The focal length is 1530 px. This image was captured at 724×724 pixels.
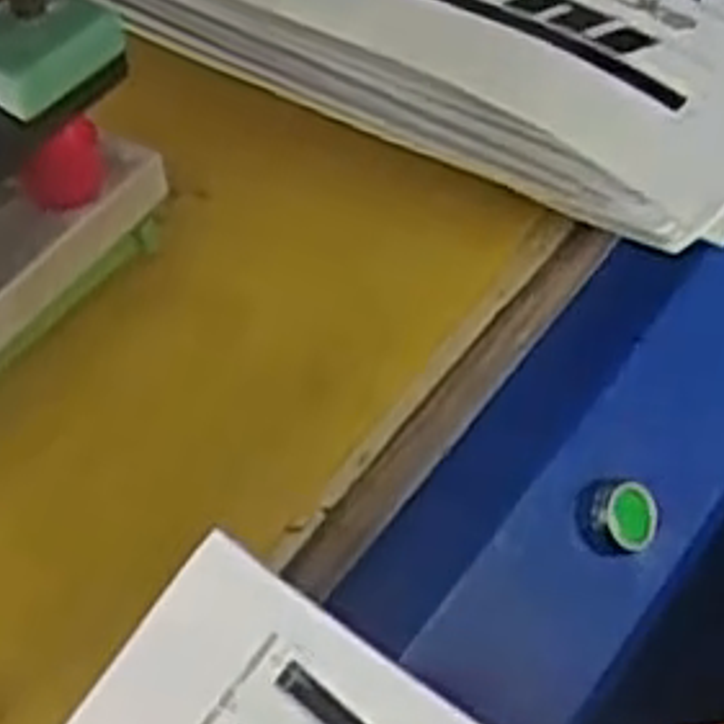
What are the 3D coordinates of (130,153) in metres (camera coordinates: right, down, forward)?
(-0.088, -0.079, 0.581)

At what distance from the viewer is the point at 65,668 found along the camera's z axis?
18.94 inches

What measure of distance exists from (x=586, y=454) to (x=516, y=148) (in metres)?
0.117

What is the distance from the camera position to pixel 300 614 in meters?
0.430

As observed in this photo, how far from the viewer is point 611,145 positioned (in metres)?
0.551

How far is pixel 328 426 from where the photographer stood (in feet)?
1.836

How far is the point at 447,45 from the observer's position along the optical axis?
572mm

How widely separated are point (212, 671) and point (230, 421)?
127mm

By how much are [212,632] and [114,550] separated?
91 mm

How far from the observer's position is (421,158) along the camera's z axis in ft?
1.986

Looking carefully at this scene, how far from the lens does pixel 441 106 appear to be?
1.918 ft

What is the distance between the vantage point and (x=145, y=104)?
631mm

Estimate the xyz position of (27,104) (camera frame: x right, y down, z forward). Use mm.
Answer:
(-108, -83, 498)

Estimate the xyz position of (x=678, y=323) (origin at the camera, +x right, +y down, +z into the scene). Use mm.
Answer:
(123, -15, 594)

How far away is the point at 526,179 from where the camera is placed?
58.2 centimetres
